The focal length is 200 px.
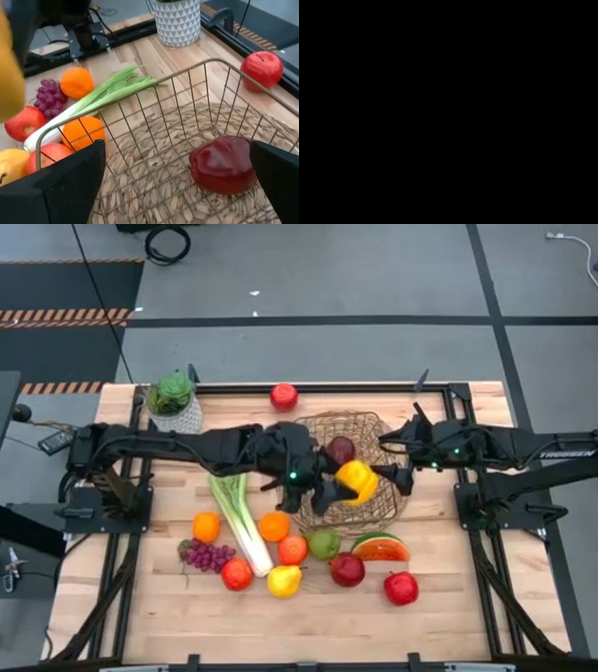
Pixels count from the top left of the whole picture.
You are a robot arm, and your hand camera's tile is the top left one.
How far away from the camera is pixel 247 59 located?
398 millimetres

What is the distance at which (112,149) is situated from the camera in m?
0.389

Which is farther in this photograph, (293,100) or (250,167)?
(293,100)

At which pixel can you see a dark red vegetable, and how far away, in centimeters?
(223, 164), 25.1 centimeters

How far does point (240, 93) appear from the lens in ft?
1.391

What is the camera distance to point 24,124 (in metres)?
0.403

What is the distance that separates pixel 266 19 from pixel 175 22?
2201 millimetres

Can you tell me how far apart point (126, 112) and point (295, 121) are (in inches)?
13.08

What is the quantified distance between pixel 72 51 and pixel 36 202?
0.662 meters

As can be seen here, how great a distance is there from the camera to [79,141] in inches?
13.57

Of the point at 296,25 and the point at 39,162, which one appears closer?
the point at 39,162

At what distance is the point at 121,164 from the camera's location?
0.354 m

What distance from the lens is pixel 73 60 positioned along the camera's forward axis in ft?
2.109

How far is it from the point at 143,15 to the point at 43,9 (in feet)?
2.286

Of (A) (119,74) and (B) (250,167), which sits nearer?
(B) (250,167)

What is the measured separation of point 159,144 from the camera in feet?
1.207

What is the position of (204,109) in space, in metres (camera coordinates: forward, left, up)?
(0.399, -0.111, 0.004)

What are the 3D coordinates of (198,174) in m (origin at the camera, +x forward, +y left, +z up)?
(0.260, -0.065, -0.082)
